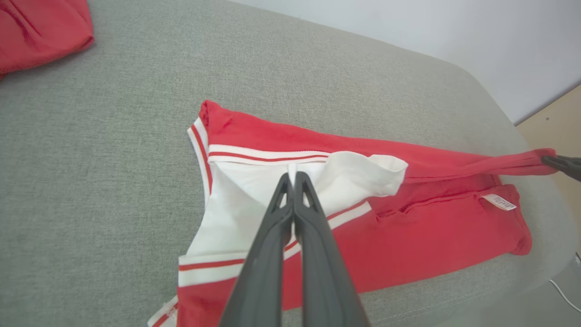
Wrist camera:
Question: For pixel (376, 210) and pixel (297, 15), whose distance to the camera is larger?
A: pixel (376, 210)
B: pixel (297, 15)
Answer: B

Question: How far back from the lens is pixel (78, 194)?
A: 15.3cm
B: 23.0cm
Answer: A

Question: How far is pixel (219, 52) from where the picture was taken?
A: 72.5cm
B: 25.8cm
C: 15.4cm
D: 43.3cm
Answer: B

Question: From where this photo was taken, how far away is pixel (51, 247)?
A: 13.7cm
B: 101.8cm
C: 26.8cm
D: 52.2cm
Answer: A

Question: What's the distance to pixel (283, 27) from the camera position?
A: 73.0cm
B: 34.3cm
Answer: B

